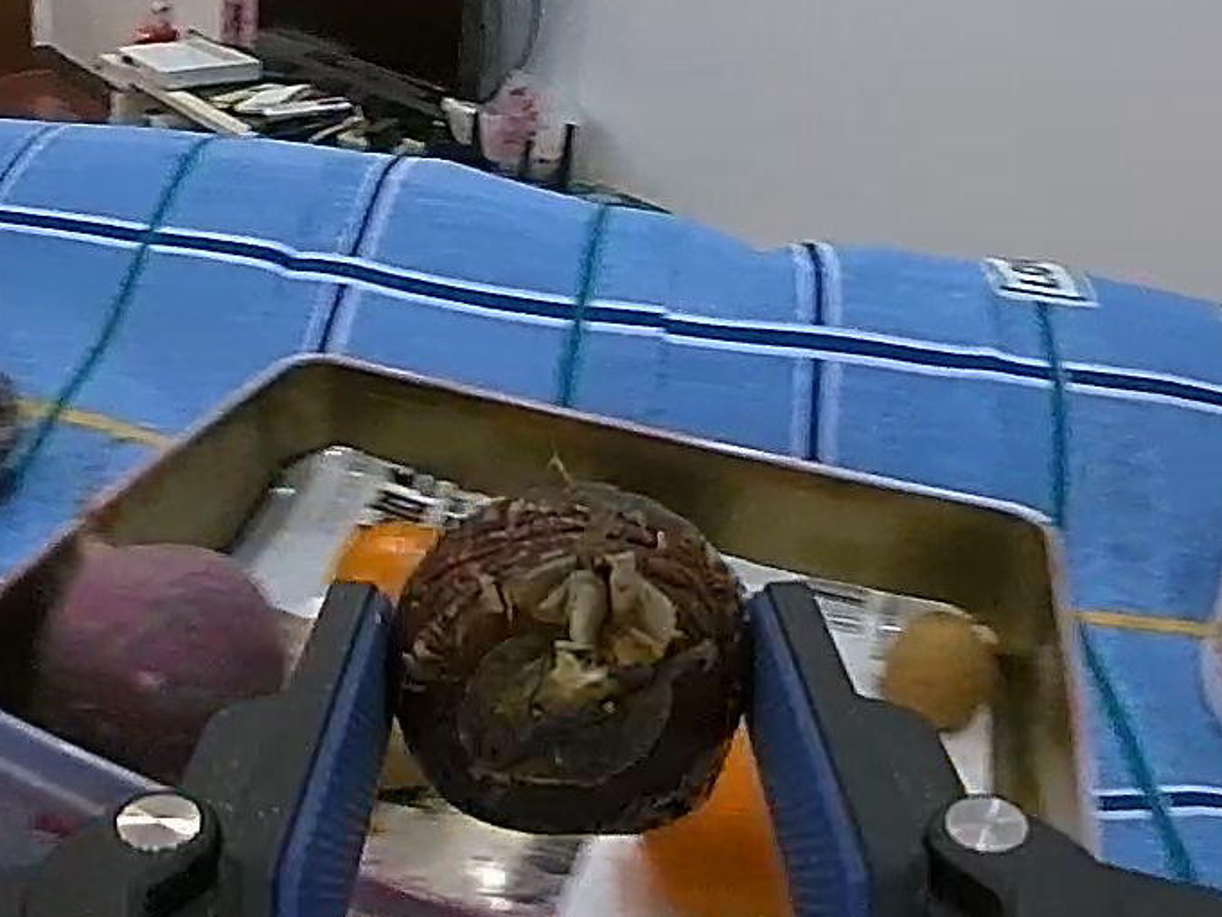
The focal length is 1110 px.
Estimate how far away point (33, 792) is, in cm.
15.7
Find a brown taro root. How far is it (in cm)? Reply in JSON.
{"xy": [572, 626], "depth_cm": 10.5}
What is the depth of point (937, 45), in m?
1.290
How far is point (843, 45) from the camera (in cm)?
139.4
